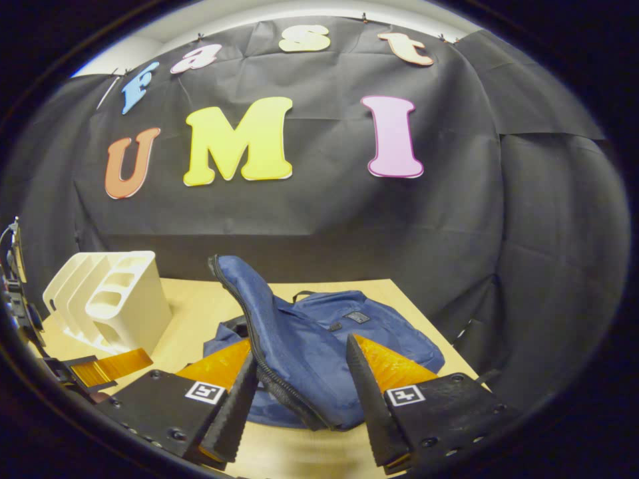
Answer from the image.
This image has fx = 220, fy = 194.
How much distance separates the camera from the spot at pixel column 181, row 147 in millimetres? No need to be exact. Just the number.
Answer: 564
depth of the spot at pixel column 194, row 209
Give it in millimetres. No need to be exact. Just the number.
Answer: 605
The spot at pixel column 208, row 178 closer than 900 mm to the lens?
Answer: yes
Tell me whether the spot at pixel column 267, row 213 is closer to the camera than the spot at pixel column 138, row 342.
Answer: no
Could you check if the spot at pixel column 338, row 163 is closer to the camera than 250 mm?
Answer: no
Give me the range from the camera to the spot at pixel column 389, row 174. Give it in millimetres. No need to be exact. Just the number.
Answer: 566
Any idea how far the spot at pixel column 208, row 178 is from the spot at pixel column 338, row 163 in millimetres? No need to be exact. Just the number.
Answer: 393
